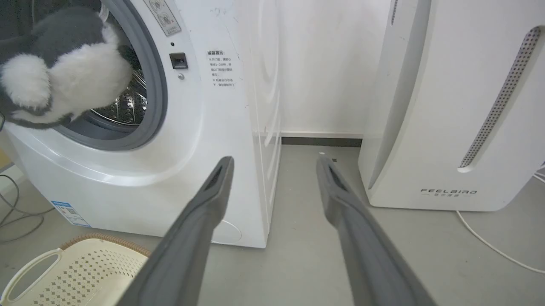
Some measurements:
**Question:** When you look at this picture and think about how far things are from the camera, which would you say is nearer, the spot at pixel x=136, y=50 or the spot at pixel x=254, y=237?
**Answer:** The spot at pixel x=136, y=50

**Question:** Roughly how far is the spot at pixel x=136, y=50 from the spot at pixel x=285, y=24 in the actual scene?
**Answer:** 0.523 m

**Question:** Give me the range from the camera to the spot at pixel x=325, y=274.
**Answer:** 0.506 m

